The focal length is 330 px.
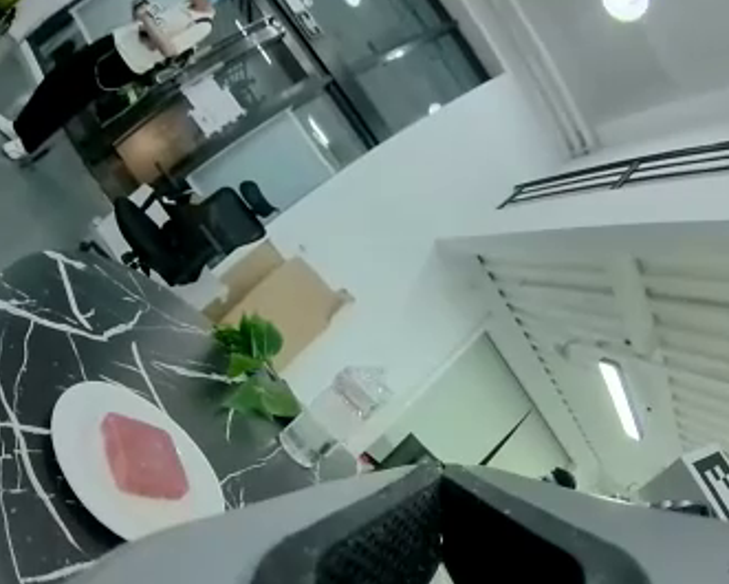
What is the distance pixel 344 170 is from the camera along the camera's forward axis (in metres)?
3.129

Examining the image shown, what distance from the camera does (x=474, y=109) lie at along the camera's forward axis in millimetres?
3345

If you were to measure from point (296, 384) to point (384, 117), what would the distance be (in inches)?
114.98

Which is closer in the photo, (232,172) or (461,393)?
(232,172)

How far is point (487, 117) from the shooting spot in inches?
133.13

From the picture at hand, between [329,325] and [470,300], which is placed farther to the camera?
[470,300]

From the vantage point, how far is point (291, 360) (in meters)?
2.919

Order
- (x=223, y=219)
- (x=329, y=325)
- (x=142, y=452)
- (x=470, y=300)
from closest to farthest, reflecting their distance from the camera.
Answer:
(x=142, y=452) < (x=223, y=219) < (x=329, y=325) < (x=470, y=300)

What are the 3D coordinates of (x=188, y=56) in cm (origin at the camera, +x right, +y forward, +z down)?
(-120.7, 187.6, -151.4)

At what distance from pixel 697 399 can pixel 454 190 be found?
3025 millimetres

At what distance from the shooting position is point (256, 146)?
10.627 feet

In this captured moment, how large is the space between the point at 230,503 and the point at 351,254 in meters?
2.972

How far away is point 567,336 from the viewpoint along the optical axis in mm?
2913

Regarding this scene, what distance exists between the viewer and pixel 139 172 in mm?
2992

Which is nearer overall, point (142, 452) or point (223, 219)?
point (142, 452)

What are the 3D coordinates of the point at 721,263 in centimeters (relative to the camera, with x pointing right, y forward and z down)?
(183.9, 112.6, -17.4)

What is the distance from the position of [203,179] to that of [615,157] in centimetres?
411.4

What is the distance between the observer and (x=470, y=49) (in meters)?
3.577

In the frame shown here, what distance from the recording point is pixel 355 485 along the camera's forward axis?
91 millimetres

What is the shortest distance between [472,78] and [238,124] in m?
2.793

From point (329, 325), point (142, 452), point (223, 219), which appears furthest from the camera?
point (329, 325)

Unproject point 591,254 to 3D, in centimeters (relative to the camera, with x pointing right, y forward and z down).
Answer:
(140.5, 176.5, -25.1)

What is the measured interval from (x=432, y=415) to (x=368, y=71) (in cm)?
392.5
